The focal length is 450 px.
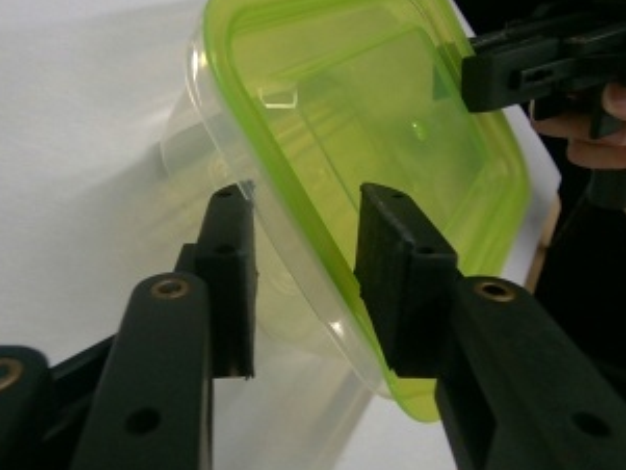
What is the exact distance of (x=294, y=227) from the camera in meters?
0.101

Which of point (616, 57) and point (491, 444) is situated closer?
point (491, 444)

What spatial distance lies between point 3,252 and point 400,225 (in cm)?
9.2

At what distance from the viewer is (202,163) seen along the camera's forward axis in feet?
0.458

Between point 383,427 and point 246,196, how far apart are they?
4.31 inches

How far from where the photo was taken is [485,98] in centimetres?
20.1

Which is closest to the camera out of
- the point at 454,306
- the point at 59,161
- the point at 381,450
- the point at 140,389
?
the point at 140,389

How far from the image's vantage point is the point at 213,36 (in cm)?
10.0

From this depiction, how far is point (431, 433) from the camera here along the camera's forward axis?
18.4cm

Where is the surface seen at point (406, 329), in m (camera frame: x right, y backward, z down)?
(0.017, -0.085, 0.017)

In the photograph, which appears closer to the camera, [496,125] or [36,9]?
[36,9]

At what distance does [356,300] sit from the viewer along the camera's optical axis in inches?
4.10

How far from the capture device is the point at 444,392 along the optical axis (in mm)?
82

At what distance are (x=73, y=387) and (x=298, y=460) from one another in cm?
9.3

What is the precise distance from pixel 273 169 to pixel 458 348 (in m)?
0.051

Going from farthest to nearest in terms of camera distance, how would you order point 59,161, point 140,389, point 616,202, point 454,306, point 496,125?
1. point 616,202
2. point 496,125
3. point 59,161
4. point 454,306
5. point 140,389

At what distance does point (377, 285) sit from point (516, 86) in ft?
0.480

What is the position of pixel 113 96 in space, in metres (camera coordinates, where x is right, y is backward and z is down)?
(-0.063, -0.137, -0.044)

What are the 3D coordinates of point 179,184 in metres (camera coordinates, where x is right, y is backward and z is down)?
(-0.043, -0.141, -0.016)

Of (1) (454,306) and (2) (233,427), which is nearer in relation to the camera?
(1) (454,306)

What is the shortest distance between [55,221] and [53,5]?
0.072 m

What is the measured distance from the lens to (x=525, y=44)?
0.199 m

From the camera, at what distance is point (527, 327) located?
0.070 meters
